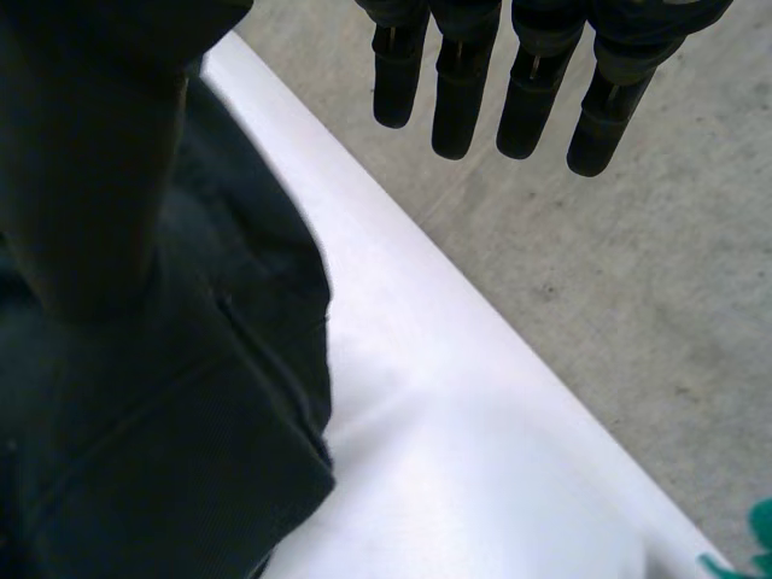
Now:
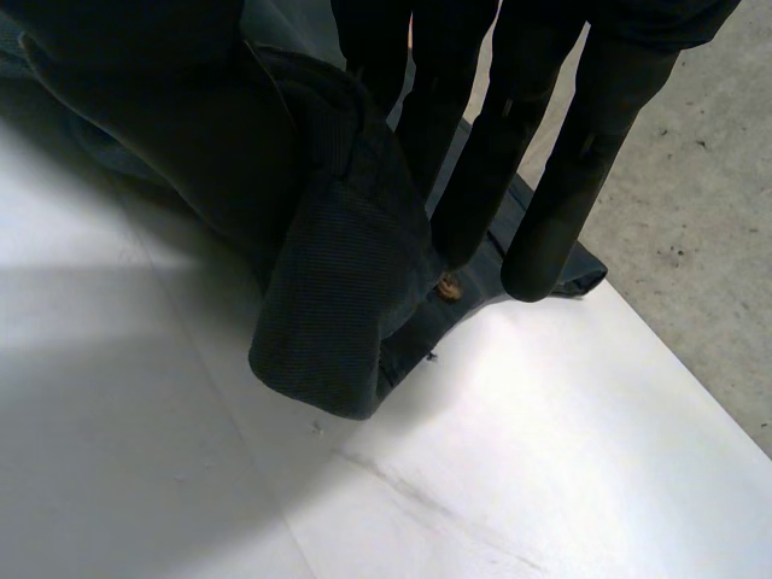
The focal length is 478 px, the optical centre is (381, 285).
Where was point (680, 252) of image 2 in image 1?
[551, 289]
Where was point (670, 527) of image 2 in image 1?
[490, 515]
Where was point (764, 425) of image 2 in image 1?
[617, 421]
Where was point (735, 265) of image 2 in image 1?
[589, 299]
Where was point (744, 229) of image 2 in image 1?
[593, 271]
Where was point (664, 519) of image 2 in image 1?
[486, 510]
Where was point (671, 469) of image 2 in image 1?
[507, 473]
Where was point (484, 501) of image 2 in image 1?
[345, 514]
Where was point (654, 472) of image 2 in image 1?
[489, 477]
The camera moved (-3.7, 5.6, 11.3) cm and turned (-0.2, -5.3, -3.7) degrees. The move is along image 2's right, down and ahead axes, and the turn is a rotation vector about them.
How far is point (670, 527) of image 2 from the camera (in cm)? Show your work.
In image 1: (490, 515)
Lens distortion: small
Corrected for the turn = (490, 515) rotated by (0.2, 5.3, 3.7) degrees = (522, 527)
Disparity in x = 522 − 670 = -148 px
Pixels from centre = 522 − 381 = 141 px
Depth = (focal length × move right − pixels from centre × move ahead) ÷ disparity = (478 × (-3.7) − 141 × 11.3) ÷ (-148) = (-1768.6 − 1593.3) ÷ (-148) = -3361.9 ÷ (-148) = 22.7 cm
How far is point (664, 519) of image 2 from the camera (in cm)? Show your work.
In image 1: (486, 510)
Lens distortion: small
Corrected for the turn = (486, 510) rotated by (0.2, 5.3, 3.7) degrees = (518, 521)
Disparity in x = 518 − 664 = -146 px
Pixels from centre = 518 − 381 = 137 px
Depth = (focal length × move right − pixels from centre × move ahead) ÷ disparity = (478 × (-3.7) − 137 × 11.3) ÷ (-146) = (-1768.6 − 1548.1) ÷ (-146) = -3316.7 ÷ (-146) = 22.7 cm
